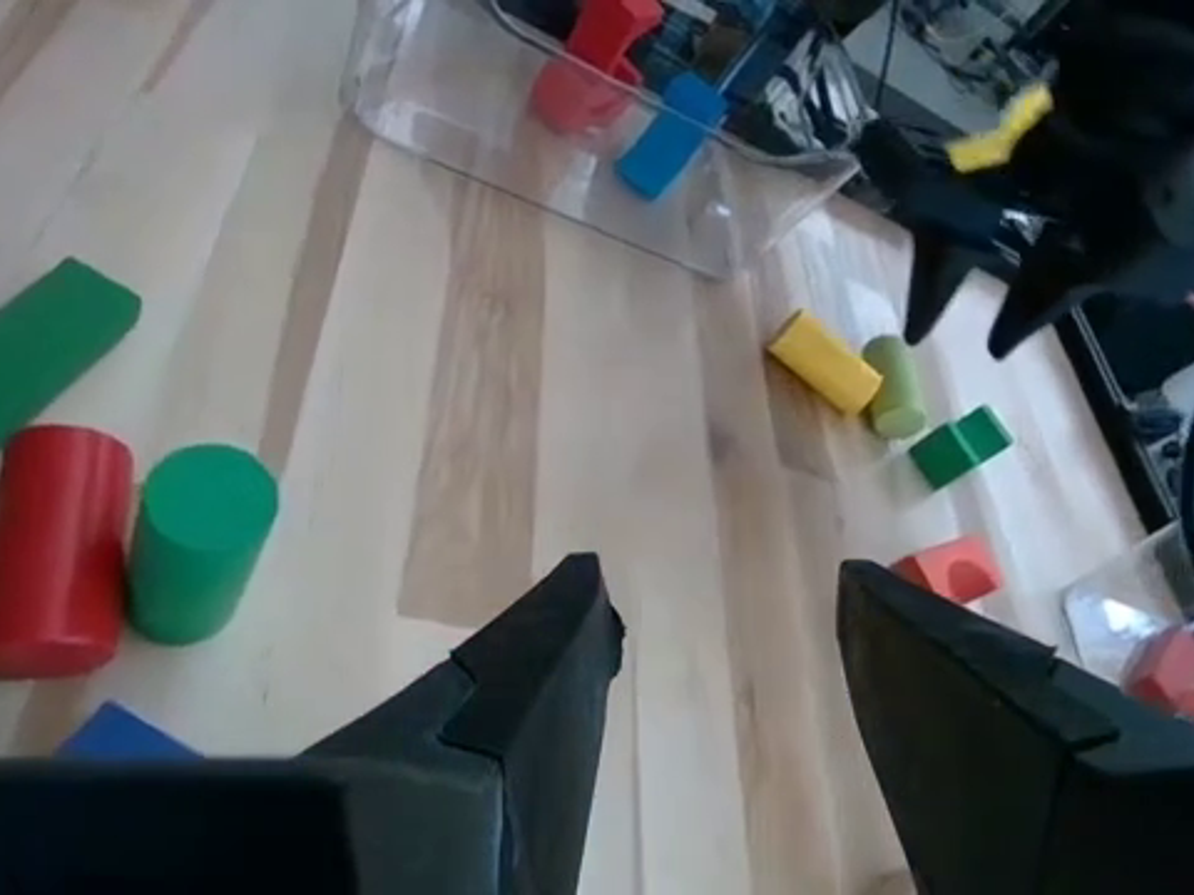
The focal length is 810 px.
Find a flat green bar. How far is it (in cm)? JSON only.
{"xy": [3, 364], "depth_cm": 22.3}
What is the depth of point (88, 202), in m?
0.279
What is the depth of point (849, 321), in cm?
52.6
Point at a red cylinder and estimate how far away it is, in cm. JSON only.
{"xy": [50, 545], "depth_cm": 19.5}
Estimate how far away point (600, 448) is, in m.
0.349
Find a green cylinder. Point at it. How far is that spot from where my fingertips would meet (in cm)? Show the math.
Where the fingertips would meet: pixel (736, 587), depth ≈ 10.9 cm
Green cylinder: pixel (200, 535), depth ≈ 18.4 cm
Forward = object depth − fingertip depth = 18.4 − 10.9 = 7.5 cm
Right of the fingertips ≈ -11.5 cm
Down from the fingertips ≈ 0.1 cm
Straight-line distance = √(forward² + right² + down²) = √(7.5² + (-11.5)² + 0.1²) = 13.7 cm
